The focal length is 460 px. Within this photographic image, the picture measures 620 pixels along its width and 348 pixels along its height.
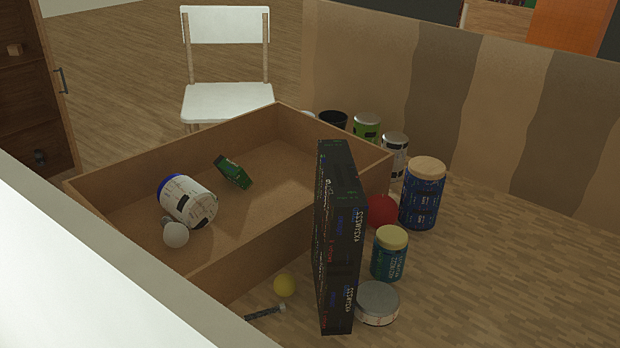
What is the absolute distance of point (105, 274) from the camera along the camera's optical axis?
11.24 inches

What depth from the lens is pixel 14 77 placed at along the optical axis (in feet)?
7.528

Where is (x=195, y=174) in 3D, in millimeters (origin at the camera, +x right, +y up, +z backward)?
(-293, -2, -1185)

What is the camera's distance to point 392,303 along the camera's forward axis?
81.5cm

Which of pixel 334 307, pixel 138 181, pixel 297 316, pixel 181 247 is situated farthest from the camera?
pixel 138 181

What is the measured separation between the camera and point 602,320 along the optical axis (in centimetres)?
84.5

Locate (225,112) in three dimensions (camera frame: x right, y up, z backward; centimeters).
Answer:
(-38.7, 28.3, -212.4)

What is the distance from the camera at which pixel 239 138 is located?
49.16 inches

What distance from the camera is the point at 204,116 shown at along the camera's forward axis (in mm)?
2085

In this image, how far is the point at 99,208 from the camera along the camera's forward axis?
1019 mm

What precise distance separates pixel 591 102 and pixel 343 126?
23.70 inches

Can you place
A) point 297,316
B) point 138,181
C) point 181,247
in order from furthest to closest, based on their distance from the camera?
point 138,181, point 181,247, point 297,316

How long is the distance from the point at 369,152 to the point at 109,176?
1.959 feet

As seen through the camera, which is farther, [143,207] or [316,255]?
[143,207]

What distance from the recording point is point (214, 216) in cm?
101.9

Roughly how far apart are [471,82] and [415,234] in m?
0.426

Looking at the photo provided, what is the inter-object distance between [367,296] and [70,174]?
215.3cm

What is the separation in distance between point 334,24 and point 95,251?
118.0 cm

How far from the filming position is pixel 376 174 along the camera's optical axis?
1.062 meters

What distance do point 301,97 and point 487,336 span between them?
968 millimetres

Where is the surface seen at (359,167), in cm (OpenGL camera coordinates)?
(12.7, 1.7, -117.7)

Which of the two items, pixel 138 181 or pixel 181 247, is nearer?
pixel 181 247
